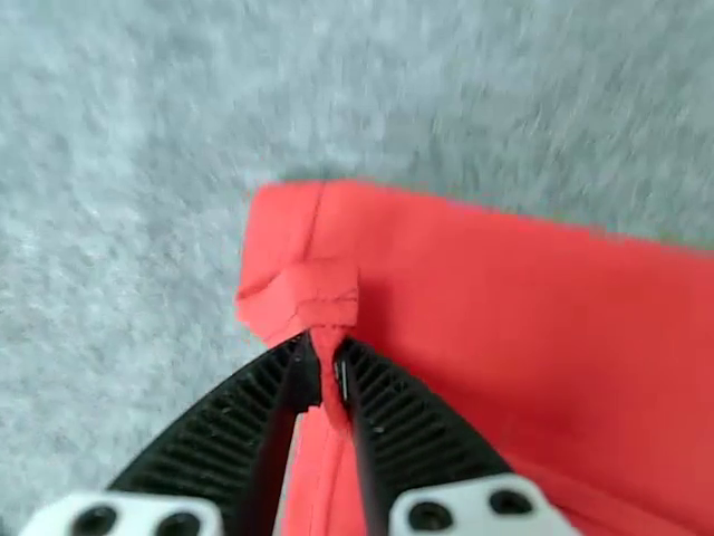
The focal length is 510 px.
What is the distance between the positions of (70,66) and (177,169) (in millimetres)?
42

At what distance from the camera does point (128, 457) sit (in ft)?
0.596

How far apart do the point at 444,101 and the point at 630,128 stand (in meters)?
0.057

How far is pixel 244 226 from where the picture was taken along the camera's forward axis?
0.527ft

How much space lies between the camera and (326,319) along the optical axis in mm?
135

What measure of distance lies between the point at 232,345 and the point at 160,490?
0.301 feet

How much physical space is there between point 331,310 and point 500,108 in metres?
0.079

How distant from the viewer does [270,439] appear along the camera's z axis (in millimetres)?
94

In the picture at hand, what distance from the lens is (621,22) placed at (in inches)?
5.77

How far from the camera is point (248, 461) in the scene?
8.6 centimetres

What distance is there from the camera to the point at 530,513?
0.073 m

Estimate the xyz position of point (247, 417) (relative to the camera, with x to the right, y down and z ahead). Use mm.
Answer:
(-18, 29, 96)

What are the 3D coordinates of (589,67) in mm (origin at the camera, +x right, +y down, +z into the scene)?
(72, -57, 150)

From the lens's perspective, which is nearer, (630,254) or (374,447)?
(374,447)

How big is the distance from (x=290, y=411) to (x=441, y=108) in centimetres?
9.8

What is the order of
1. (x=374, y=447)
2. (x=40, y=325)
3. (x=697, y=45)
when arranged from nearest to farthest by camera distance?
1. (x=374, y=447)
2. (x=697, y=45)
3. (x=40, y=325)

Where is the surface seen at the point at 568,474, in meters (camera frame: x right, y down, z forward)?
(0.069, 0.065, 0.157)

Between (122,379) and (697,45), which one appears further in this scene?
(122,379)

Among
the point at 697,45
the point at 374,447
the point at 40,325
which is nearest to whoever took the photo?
the point at 374,447

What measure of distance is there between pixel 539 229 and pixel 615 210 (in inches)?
1.05

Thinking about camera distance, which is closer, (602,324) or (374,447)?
(374,447)

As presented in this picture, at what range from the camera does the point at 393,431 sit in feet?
0.303

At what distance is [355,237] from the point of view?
0.154 m
